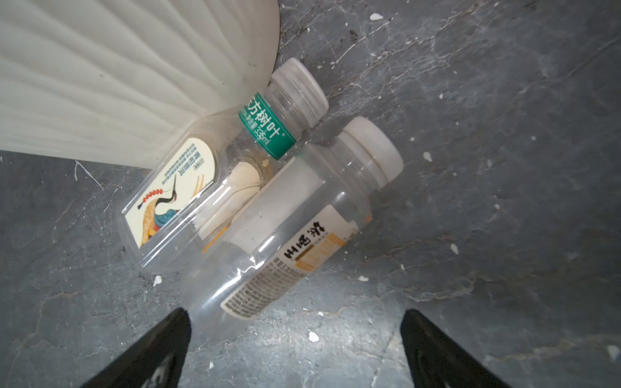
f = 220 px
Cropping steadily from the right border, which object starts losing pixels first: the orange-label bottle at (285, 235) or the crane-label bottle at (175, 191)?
the orange-label bottle
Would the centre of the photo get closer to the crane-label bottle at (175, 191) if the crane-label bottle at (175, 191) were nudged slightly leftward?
no
